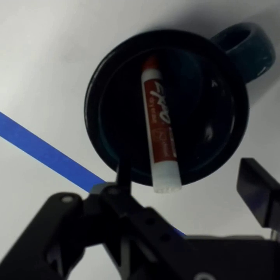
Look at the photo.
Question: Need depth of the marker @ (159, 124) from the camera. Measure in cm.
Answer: It's 19.5 centimetres away.

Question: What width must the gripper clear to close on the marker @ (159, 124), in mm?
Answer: Roughly 17 millimetres.

